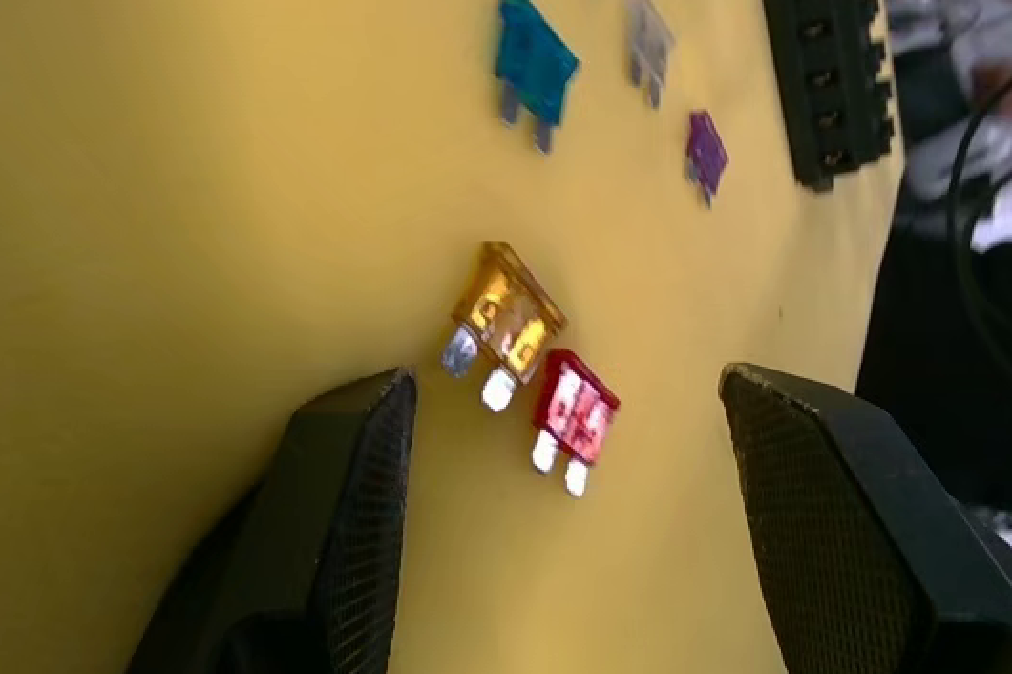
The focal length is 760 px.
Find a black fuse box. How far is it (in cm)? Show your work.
Pixel: (822, 33)
Endpoints: (769, 45), (869, 30)
Span in the image = sqrt((869 - 769)^2 + (45 - 30)^2) = 101 px
True span: about 3.2 cm
Depth = focal length * true span / span in the image = 760 * 3.2 / 101 = 24.1 cm
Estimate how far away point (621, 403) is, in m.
0.139
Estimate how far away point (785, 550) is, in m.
0.079
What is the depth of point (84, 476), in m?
0.063
